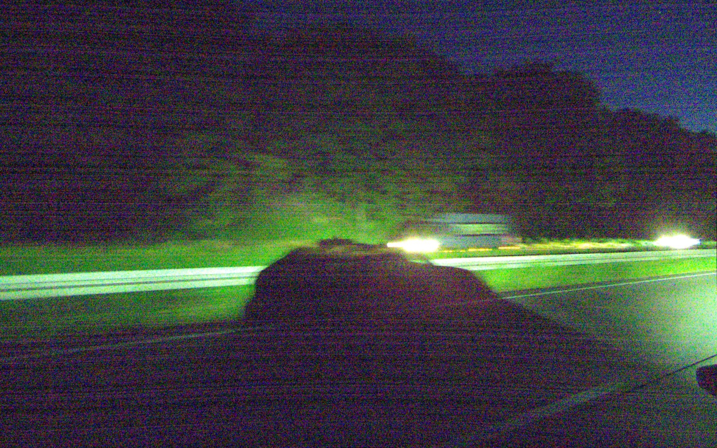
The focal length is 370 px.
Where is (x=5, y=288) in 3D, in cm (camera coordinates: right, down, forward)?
(-457, 76, 473)

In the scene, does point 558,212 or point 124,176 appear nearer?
point 124,176

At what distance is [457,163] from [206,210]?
61.0 feet

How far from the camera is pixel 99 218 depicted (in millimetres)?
23041

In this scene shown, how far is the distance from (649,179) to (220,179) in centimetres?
5525

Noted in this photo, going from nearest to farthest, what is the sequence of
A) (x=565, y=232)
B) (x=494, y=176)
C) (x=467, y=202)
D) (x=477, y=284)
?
(x=477, y=284)
(x=494, y=176)
(x=467, y=202)
(x=565, y=232)

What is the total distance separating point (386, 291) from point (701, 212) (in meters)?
68.8

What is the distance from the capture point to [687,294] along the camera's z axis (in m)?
8.70

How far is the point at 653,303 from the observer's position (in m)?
7.44

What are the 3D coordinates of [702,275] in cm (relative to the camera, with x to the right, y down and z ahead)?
(1160, 158, 1249)

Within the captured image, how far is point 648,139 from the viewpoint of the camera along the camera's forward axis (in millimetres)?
47426

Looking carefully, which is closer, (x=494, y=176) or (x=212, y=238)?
(x=212, y=238)

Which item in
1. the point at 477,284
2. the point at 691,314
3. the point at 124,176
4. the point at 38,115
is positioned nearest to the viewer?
the point at 691,314

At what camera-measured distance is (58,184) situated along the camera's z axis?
74.5 ft

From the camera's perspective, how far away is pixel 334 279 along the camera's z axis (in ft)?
24.2

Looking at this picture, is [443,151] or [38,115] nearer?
[38,115]

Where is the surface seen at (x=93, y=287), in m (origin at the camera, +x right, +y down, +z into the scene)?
(-3.77, 0.82, 5.17)

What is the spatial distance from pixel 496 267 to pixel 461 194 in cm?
3244

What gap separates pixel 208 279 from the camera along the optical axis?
5.94 m

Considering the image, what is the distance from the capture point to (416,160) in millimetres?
27008

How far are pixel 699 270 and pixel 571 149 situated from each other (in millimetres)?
25604

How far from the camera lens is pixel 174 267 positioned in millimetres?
5625

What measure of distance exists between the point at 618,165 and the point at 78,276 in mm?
45851
